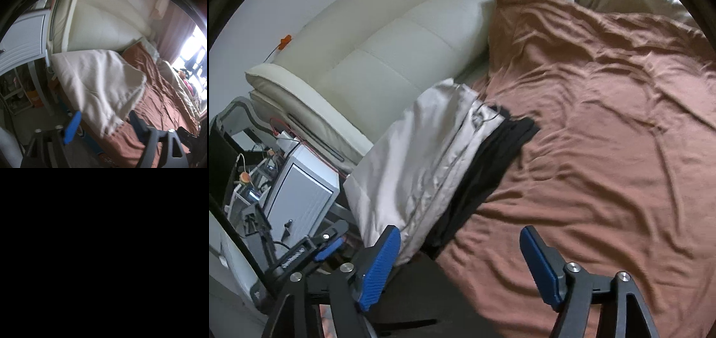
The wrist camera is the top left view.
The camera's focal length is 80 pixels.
The surface at (140, 85) — depth in cm? Roughly is fine. Return JSON.
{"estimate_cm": 26}
Report the depth value at the folded pale cream garment at (98, 80). Report lengths in cm. Roughly is fine. Return JSON.
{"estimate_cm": 22}
Distance of the surface at (97, 47) from the lens in cm? Roughly is fine. Return JSON.
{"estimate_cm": 51}
